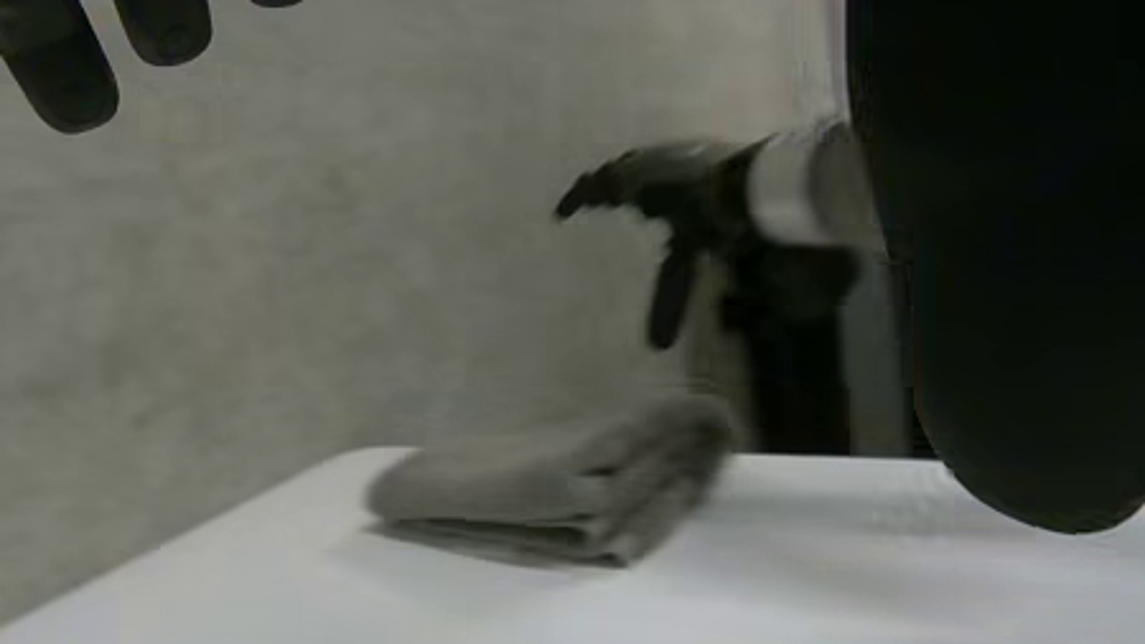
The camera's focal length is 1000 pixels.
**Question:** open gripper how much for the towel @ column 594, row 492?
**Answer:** about 8 centimeters

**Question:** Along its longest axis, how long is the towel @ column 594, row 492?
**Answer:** about 23 centimeters

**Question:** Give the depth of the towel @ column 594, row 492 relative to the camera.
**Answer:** about 62 centimeters

